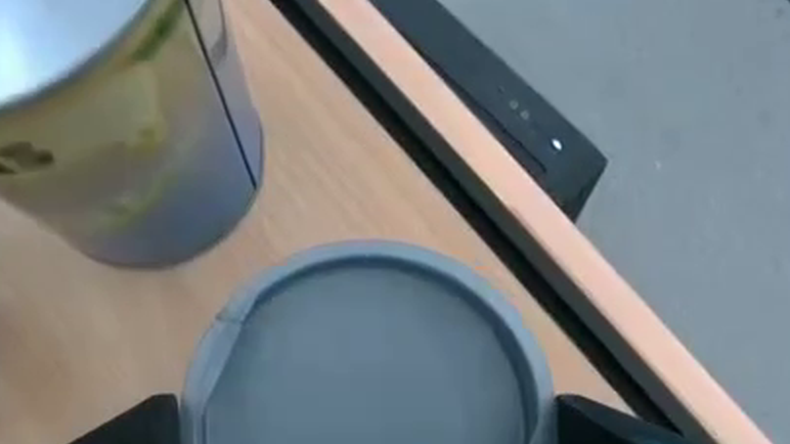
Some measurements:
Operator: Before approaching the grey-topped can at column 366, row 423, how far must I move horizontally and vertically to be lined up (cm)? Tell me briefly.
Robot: It needs 0.2 cm to the left and 0.2 cm down.
